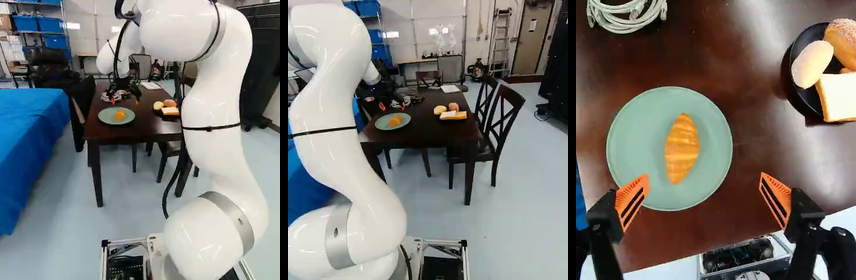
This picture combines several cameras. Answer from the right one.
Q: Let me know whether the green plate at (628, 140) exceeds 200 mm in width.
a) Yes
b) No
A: a)
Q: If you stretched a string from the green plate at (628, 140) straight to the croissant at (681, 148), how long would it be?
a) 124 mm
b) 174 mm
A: a)
